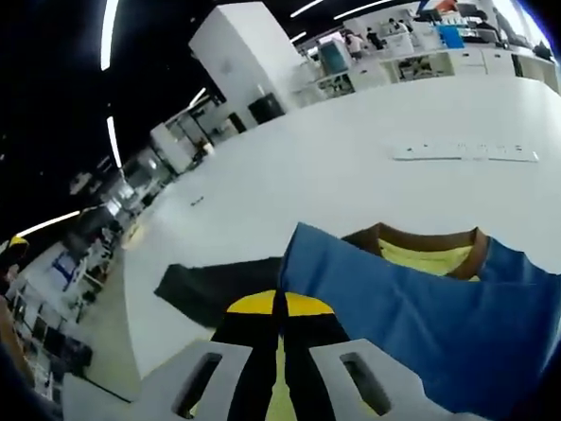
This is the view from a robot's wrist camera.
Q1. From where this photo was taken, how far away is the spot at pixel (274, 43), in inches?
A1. 87.1 in

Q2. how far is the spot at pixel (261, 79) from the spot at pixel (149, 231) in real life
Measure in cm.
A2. 241.7 cm

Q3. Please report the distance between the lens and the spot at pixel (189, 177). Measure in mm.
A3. 1207 mm

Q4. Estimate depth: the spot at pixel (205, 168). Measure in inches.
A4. 43.1 in

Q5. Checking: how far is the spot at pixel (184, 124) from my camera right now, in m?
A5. 5.485 m

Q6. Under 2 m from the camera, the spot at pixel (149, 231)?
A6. yes

